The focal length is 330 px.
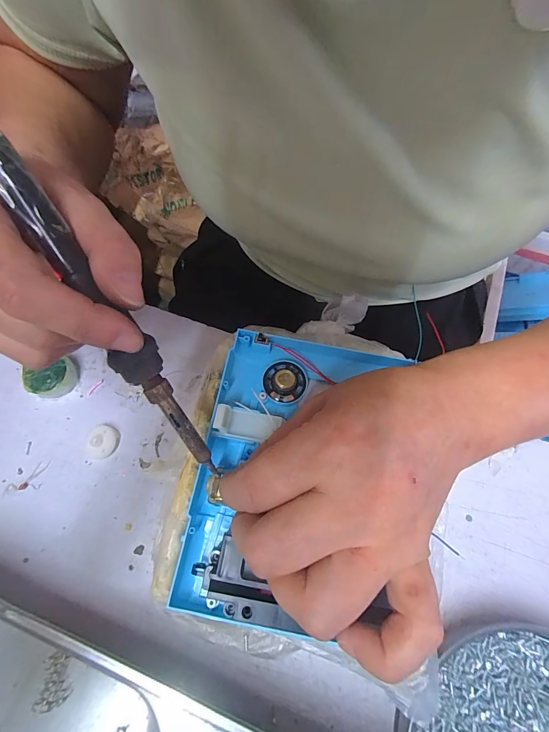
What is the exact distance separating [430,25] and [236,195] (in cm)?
12.3

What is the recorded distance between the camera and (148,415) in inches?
9.63

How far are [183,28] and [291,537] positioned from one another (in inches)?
9.65

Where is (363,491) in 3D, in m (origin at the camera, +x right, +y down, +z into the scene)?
(0.032, 0.046, 0.120)

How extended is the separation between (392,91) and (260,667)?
309 millimetres

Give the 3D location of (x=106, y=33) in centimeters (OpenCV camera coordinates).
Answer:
(-10.9, -21.7, 21.3)

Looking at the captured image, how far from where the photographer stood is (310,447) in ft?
0.417

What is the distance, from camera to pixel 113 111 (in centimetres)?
31.4

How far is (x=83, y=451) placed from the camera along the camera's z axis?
0.759 feet

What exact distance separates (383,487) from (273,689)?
6.21 inches

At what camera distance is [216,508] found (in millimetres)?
194

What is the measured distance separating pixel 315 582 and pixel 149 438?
0.162 meters

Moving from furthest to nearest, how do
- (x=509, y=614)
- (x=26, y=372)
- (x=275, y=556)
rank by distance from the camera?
(x=26, y=372)
(x=509, y=614)
(x=275, y=556)

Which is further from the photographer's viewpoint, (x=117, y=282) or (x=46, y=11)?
(x=46, y=11)

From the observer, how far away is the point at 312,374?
229mm

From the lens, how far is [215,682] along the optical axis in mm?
183

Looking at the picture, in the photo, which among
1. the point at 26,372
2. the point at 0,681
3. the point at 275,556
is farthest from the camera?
the point at 26,372

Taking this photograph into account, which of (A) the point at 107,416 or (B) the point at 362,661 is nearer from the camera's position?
(B) the point at 362,661

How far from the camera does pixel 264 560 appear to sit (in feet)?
0.394

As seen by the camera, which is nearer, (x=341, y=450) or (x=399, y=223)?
(x=341, y=450)

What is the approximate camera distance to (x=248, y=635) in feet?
0.569

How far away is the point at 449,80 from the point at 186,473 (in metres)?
0.231

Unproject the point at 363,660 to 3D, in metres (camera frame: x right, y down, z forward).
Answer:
(0.032, 0.107, 0.119)
